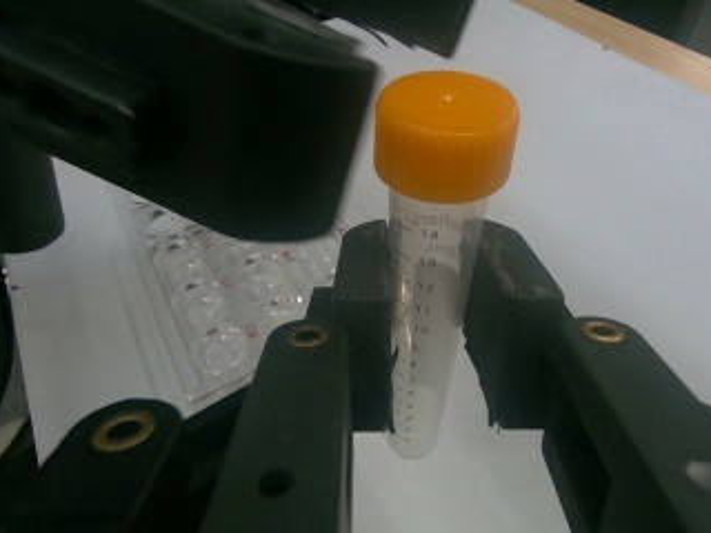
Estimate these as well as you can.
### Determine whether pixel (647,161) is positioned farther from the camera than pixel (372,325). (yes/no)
yes

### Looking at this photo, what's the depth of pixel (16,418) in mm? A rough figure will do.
235 mm

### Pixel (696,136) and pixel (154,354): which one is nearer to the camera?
pixel (154,354)

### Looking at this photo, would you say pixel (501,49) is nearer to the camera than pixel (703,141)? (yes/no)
no

